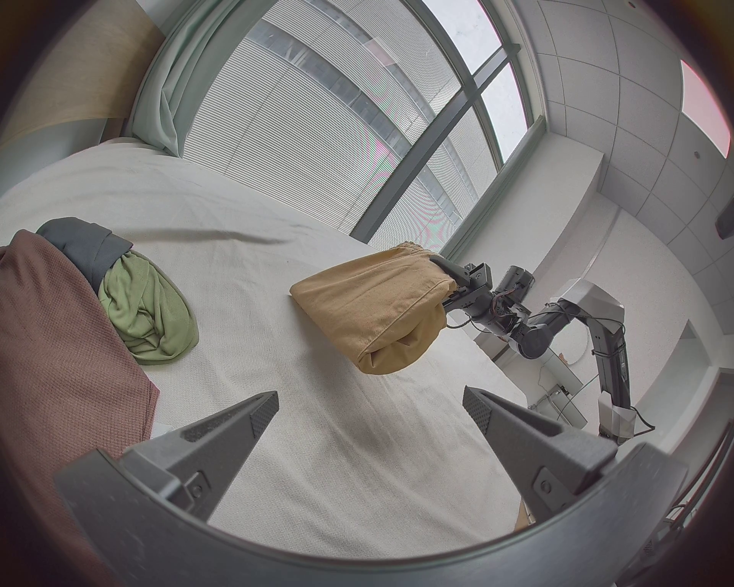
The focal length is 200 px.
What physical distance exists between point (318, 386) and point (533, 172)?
2.83 m

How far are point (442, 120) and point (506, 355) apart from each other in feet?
8.22

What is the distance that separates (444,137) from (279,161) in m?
1.19

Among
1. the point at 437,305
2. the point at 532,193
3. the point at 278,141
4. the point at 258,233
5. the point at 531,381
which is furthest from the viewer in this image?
the point at 531,381

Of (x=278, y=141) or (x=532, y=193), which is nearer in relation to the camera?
(x=278, y=141)

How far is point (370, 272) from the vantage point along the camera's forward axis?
0.962ft

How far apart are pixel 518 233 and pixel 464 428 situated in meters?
2.13

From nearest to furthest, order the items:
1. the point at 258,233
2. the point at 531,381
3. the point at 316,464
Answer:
1. the point at 316,464
2. the point at 258,233
3. the point at 531,381

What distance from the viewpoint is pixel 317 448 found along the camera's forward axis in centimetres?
17.8

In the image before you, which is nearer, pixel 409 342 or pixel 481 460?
pixel 409 342

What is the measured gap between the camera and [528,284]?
0.29m

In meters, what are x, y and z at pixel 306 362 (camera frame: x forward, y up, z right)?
(0.270, -0.097, -0.086)

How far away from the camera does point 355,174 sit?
47.23 inches

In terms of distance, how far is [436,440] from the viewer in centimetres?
28.4

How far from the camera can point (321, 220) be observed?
1.27 metres

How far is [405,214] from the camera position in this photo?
1573 mm

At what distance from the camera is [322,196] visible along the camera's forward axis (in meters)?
1.17

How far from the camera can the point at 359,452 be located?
201 mm

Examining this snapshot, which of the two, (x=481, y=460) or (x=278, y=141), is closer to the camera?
(x=481, y=460)

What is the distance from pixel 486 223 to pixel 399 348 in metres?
2.27

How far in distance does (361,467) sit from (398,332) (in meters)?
0.17

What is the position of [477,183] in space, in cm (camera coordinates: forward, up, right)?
(174.8, 116.1, 116.3)

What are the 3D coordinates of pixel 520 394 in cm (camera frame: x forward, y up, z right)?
(83.4, -54.0, 83.0)
